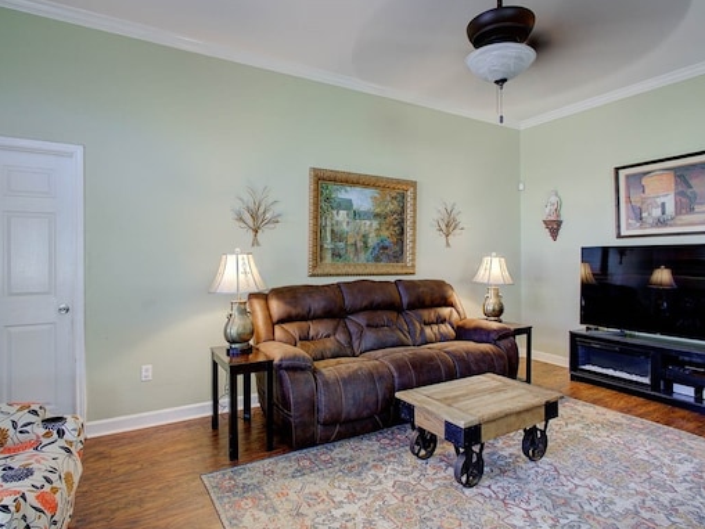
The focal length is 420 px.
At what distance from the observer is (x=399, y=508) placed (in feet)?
6.97

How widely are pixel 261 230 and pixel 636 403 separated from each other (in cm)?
357

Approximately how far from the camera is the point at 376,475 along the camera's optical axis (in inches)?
96.2

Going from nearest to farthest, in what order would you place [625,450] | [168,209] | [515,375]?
[625,450], [168,209], [515,375]

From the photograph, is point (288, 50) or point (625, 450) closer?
point (625, 450)

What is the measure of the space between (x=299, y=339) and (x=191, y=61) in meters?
2.37

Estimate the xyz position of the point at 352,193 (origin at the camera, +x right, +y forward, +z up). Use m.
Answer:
(0.00, 4.10, 0.70)

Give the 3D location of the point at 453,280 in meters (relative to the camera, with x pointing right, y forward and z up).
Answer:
(1.16, 4.84, -0.18)

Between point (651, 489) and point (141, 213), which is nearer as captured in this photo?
point (651, 489)

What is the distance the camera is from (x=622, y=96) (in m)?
4.30

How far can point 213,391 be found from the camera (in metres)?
3.16

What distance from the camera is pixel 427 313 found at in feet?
13.5

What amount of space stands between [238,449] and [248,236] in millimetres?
1662

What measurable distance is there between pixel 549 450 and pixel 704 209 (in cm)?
271

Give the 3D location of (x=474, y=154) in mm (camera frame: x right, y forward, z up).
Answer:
(1447, 4997, 1309)

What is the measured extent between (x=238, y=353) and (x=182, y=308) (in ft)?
2.44

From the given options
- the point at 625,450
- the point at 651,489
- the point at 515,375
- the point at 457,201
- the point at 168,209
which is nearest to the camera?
the point at 651,489

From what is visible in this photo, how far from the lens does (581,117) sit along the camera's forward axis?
4709mm

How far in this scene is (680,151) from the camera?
390cm

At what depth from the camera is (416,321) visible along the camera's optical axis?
3997 millimetres

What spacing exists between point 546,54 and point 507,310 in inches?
115

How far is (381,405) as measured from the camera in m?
2.96

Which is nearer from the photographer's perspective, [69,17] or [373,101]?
[69,17]
